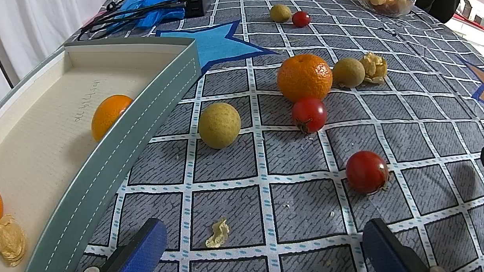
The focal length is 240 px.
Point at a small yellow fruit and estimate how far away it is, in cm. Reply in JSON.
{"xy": [218, 123], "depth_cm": 13.8}
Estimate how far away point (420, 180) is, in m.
0.14
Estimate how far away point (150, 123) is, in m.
0.14
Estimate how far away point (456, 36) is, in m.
0.33
